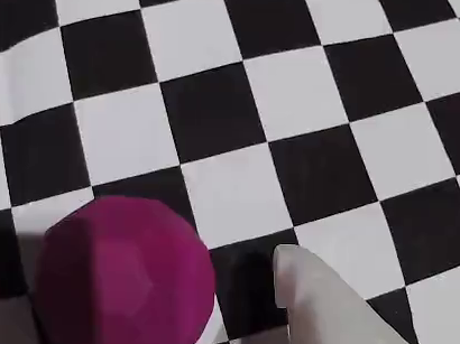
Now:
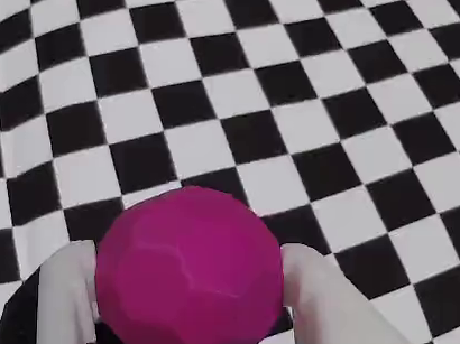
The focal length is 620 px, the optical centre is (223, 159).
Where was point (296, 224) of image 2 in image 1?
[376, 58]
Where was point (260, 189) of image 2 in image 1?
[328, 9]
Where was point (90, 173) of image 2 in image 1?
out of view
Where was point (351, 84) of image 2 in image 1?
out of view
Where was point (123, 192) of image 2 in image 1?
[144, 3]
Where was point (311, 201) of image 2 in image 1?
[394, 29]
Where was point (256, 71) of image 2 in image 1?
out of view
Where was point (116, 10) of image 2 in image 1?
out of view
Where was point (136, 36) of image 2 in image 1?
out of view
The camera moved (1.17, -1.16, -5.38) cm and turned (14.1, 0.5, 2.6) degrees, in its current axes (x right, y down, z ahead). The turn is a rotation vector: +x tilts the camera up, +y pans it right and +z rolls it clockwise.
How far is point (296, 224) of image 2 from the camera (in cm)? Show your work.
Same point in image 1: (376, 58)
Lens distortion: too large to triangulate
Depth ≈ 20.1 cm
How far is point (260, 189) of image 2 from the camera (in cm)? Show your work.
Same point in image 1: (328, 9)
Lens distortion: too large to triangulate
Depth ≈ 20.8 cm
